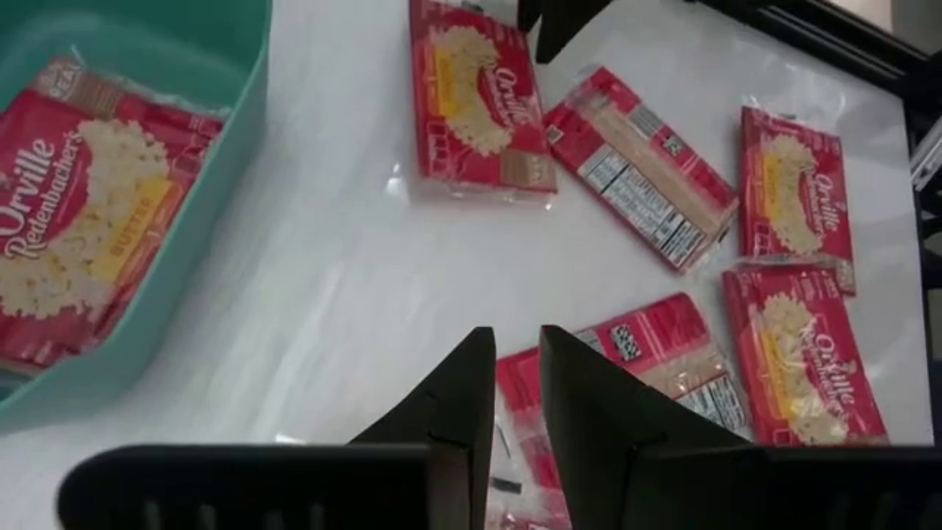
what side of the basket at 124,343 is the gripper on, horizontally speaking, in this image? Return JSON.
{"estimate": "right"}
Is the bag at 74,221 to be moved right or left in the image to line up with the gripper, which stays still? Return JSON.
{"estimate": "right"}
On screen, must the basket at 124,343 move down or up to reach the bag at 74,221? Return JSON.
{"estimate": "up"}
